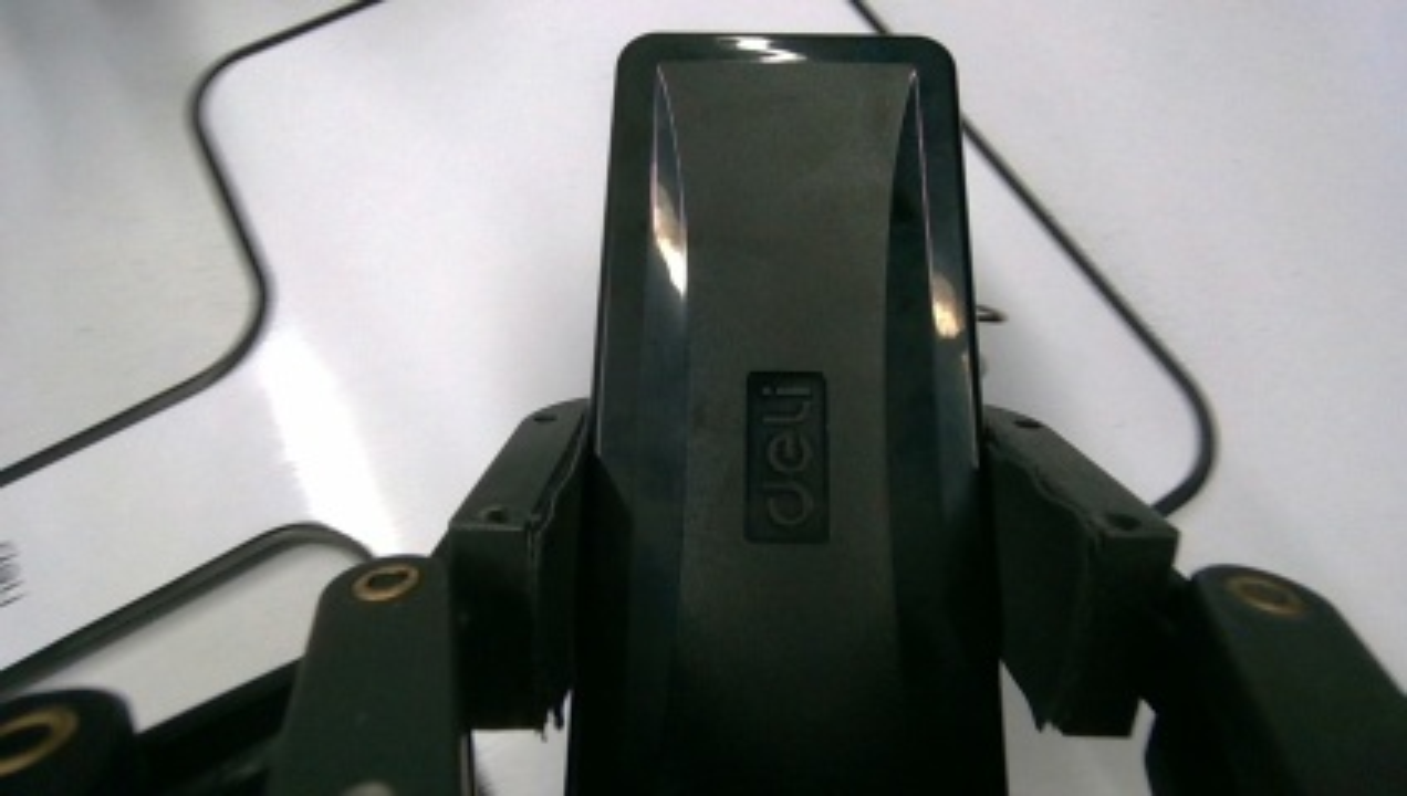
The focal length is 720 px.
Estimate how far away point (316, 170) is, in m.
0.171
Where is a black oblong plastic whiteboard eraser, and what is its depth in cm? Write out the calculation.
Position in the image: (774, 399)
Edges: (592, 416), (977, 416)
Size in pixels = 977 − 592 = 385 px
Physical size ≈ 4.1 cm
Depth = focal length × physical size ÷ size in pixels = 720 × 4.1 ÷ 385 = 7.7 cm
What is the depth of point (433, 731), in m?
0.046
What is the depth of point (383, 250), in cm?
16.3
